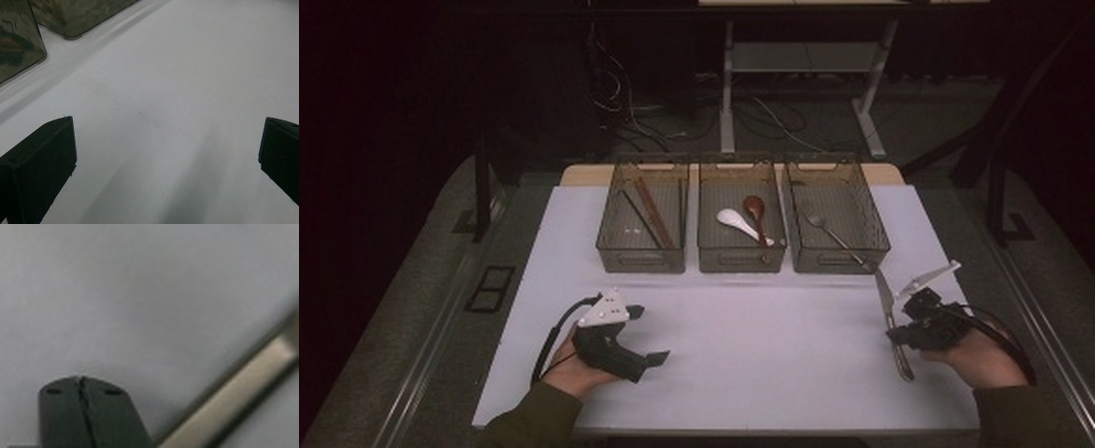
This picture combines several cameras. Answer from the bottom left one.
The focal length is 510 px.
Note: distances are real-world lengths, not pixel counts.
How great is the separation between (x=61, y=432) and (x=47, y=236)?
0.188ft

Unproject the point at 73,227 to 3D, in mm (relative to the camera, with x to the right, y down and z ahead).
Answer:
(-18, -26, 122)

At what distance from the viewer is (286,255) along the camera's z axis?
0.132 metres

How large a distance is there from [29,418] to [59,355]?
0.016m

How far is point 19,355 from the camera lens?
0.115m

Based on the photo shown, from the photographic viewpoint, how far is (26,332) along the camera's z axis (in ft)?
0.381

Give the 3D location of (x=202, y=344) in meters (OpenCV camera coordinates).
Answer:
(0.011, 0.002, 0.124)

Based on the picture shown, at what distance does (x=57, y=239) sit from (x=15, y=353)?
0.095 ft

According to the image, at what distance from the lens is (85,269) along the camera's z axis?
12.1 cm

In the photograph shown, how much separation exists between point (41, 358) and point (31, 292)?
0.016 meters

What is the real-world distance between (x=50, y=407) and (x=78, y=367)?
3.2cm

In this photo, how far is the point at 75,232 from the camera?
12.2 cm

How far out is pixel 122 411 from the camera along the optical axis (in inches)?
3.43

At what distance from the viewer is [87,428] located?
0.269 feet

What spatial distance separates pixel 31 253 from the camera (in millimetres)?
119

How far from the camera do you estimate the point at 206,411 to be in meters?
0.122

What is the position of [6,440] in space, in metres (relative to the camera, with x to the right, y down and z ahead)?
(-0.032, 0.024, 0.111)
